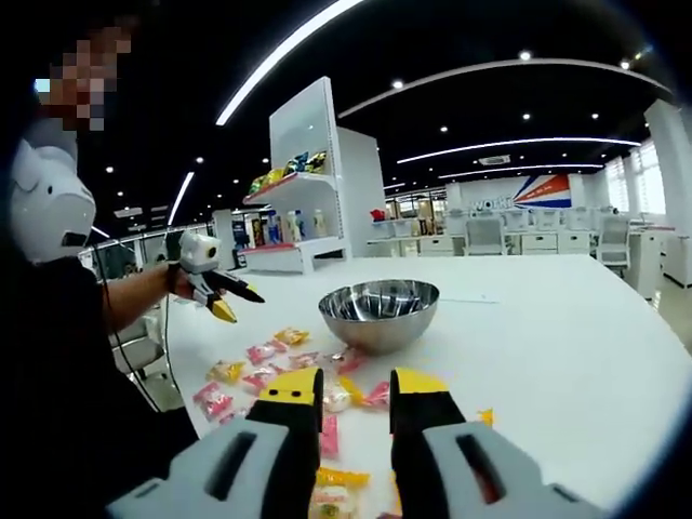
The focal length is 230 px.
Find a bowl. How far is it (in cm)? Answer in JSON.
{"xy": [387, 329], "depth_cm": 28.4}
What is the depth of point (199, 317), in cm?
62.0
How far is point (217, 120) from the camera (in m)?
2.073
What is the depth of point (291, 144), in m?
1.537
